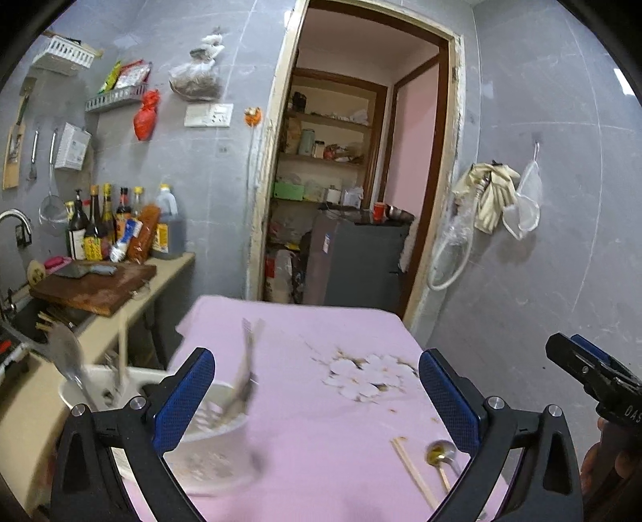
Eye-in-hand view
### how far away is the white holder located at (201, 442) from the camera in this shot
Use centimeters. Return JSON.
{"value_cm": 13.9}

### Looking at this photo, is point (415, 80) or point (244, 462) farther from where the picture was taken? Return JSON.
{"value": "point (415, 80)"}

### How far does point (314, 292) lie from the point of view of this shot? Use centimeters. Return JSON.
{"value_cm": 158.3}

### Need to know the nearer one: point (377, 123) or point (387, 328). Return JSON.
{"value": "point (387, 328)"}

